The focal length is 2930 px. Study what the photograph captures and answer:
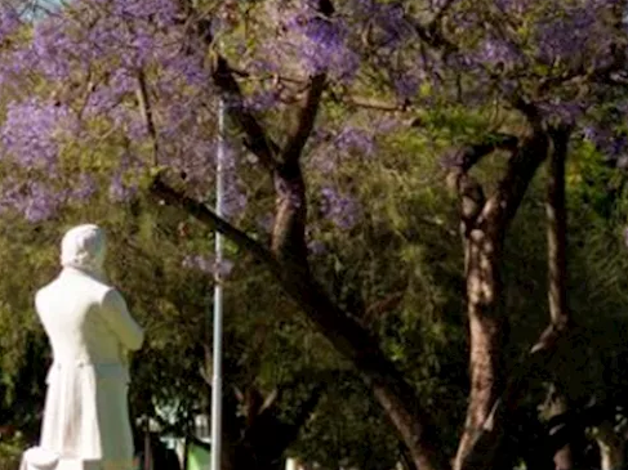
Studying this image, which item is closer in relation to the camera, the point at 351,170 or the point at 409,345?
the point at 351,170

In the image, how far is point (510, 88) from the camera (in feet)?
57.7

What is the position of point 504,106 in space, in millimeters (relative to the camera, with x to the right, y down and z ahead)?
(1160, -785, 17793)

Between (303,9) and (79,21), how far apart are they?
1375mm

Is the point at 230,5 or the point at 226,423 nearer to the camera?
the point at 230,5

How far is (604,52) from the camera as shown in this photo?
1735cm

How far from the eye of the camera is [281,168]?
724 inches

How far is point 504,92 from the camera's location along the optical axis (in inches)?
693

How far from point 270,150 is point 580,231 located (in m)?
21.4

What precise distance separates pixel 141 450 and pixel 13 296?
356 inches

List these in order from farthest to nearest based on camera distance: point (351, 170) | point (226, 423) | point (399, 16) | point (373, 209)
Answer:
point (226, 423) → point (373, 209) → point (351, 170) → point (399, 16)

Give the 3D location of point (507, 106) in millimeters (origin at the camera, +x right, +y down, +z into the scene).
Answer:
(1176, -785, 17792)

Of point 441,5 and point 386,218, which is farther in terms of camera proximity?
point 386,218

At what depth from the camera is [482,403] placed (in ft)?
63.7

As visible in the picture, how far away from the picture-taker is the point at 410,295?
122ft

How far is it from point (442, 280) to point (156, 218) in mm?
3864

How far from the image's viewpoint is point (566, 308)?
1972 cm

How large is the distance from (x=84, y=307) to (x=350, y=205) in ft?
9.96

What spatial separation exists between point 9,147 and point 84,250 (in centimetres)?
106

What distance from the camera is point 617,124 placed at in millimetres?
18192

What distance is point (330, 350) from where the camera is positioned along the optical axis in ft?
123

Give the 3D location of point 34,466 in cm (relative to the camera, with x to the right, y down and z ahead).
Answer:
(-179, 148, 1891)

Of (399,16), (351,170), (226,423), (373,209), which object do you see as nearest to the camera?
(399,16)
